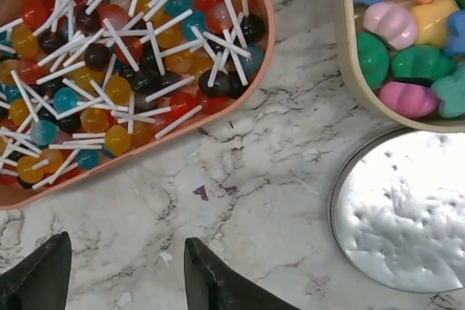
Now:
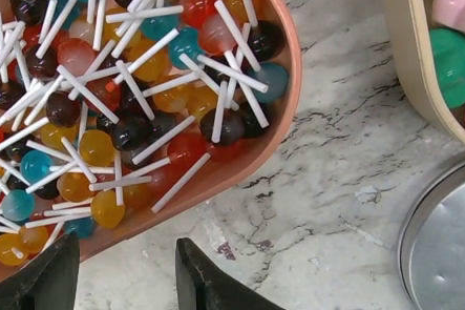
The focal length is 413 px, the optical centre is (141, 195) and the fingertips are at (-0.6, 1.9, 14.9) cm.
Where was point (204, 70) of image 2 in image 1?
[207, 42]
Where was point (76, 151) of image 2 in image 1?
[101, 90]
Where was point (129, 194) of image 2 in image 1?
[135, 132]
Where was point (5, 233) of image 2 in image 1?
[28, 156]
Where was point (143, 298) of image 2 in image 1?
[128, 230]
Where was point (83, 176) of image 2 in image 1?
[103, 110]
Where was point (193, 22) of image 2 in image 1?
[203, 8]
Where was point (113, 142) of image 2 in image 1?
[132, 86]
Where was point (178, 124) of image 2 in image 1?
[183, 79]
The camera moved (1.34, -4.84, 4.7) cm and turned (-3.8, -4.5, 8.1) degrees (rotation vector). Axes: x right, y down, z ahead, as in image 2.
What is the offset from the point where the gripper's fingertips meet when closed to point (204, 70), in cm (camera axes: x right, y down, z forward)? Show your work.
Match in image 1: (207, 42)
Lens distortion: small
Corrected for the turn = (207, 42) rotated by (3.8, 4.5, -8.1) degrees = (218, -3)
Parallax in y = -3 - 70 = -73 px
Pixels from centre = -3 - 195 = -198 px
Depth = (focal length · move down - pixels from centre · move ahead) / parallax = (413 · (-4.84) - (-198) · 4.7) / (-73) = (-1998.92 - (-930.6)) / (-73) = -1068.32 / (-73) = 14.6 cm
Right of the camera = (x - centre x) · depth / focal length = (204 - 141) · 14.6 / 413 = 2.2 cm
Down from the camera = (y - centre y) · depth / focal length = (70 - 195) · 14.6 / 413 = -4.4 cm
From the fingertips = (right, down, depth) - fingertips = (2.2, -4.4, 14.6) - (-0.6, 1.9, 14.9) = (2.8, -6.3, -0.3) cm
Between the fingers? no
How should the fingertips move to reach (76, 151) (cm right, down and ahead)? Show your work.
Match in image 1: (101, 90)
Lens distortion: small
Corrected for the turn = (101, 90) rotated by (3.8, 4.5, -8.1) degrees = (117, 66)
Parallax in y = 66 - 151 = -85 px
Pixels from centre = 66 - 195 = -129 px
Depth = (focal length · move down - pixels from centre · move ahead) / parallax = (413 · (-4.84) - (-129) · 4.7) / (-85) = (-1998.92 - (-606.3)) / (-85) = -1392.62 / (-85) = 16.4 cm
Right of the camera = (x - centre x) · depth / focal length = (76 - 141) · 16.4 / 413 = -2.6 cm
Down from the camera = (y - centre y) · depth / focal length = (151 - 195) · 16.4 / 413 = -1.7 cm
From the fingertips = (right, down, depth) - fingertips = (-2.6, -1.7, 16.4) - (-0.6, 1.9, 14.9) = (-2.0, -3.6, 1.5) cm
Between the fingers? no
